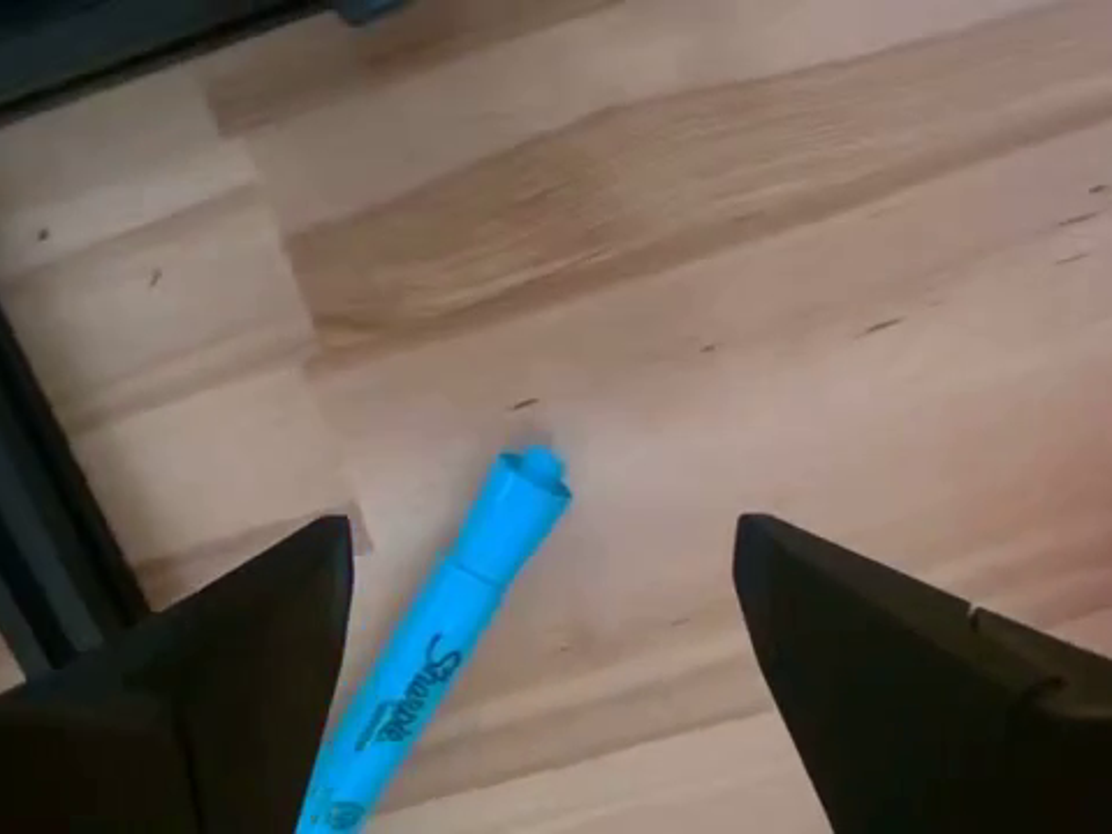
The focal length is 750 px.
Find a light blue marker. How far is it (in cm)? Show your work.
Position in the image: (432, 661)
Edge pixels: (397, 625), (465, 665)
Apparent size = √((465 − 397)² + (665 − 625)²) = 79 px
Real size ≈ 1.7 cm
Depth = focal length × real size / apparent size = 750 × 1.7 / 79 = 16.1 cm
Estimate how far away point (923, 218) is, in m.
0.151
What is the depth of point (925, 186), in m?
0.149
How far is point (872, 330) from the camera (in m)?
0.156
